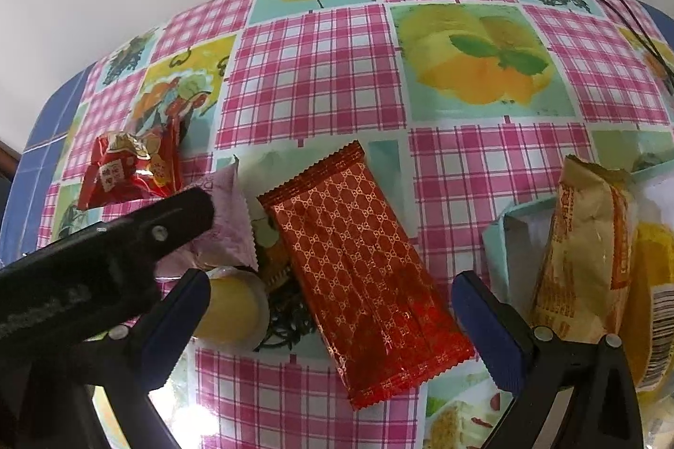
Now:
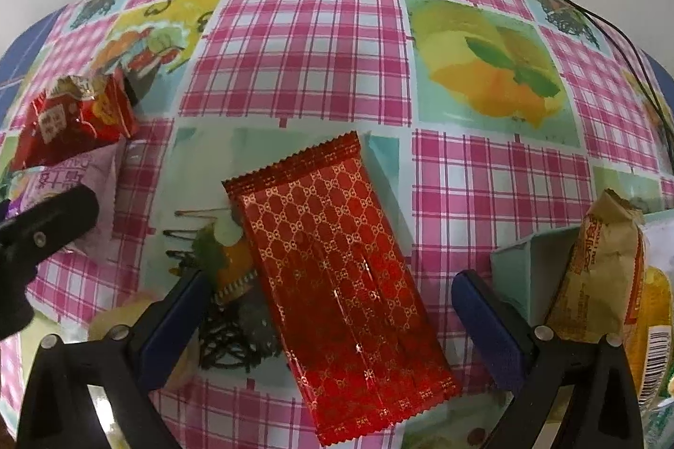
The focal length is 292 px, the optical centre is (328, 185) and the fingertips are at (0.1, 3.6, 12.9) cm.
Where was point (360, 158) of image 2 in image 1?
[363, 161]
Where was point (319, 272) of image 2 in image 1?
[338, 258]
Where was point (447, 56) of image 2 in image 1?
[433, 58]
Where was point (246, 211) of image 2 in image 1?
[277, 217]
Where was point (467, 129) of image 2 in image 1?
[457, 120]
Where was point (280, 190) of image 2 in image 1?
[302, 197]
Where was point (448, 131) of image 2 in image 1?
[440, 125]
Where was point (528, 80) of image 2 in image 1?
[513, 62]
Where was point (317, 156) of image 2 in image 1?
[329, 165]
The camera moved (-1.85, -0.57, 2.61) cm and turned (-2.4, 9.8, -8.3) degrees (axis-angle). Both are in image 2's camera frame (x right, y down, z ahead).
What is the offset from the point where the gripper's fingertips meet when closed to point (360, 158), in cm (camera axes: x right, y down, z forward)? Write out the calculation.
Same point in image 1: (363, 161)
Lens distortion: small
Corrected for the turn = (363, 161) rotated by (2.4, -9.8, 8.3) degrees = (317, 151)
Parallax in x = 317 − 360 = -43 px
Pixels from centre = 317 − 328 = -11 px
Depth = (focal length × move right − pixels from centre × move ahead) ÷ parallax = (292 × (-1.85) − (-11) × 2.61) ÷ (-43) = (-540.2 − (-28.71)) ÷ (-43) = -511.49 ÷ (-43) = 11.9 cm
Right of the camera = (x − centre x) × depth ÷ focal length = (360 − 328) × 11.9 ÷ 292 = 1.3 cm
Down from the camera = (y − centre y) × depth ÷ focal length = (158 − 185) × 11.9 ÷ 292 = -1.1 cm
Offset = (right, down, depth) − fingertips = (1.3, -1.1, 11.9) − (0.1, 3.6, 12.9) = (1.2, -4.7, -1.0) cm
Between the fingers? no
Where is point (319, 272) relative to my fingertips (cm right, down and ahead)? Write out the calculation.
Same point in image 1: (338, 258)
Lens distortion: small
Corrected for the turn = (338, 258) rotated by (2.4, -9.8, 8.3) degrees = (278, 243)
Parallax in x = 278 − 319 = -41 px
Pixels from centre = 278 − 328 = -50 px
Depth = (focal length × move right − pixels from centre × move ahead) ÷ parallax = (292 × (-1.85) − (-50) × 2.61) ÷ (-41) = (-540.2 − (-130.5)) ÷ (-41) = -409.7 ÷ (-41) = 10.0 cm
Right of the camera = (x − centre x) × depth ÷ focal length = (319 − 328) × 10.0 ÷ 292 = -0.3 cm
Down from the camera = (y − centre y) × depth ÷ focal length = (272 − 185) × 10.0 ÷ 292 = 3.0 cm
Offset = (right, down, depth) − fingertips = (-0.3, 3.0, 10.0) − (0.1, 3.6, 12.9) = (-0.4, -0.6, -2.9) cm
Between the fingers? maybe
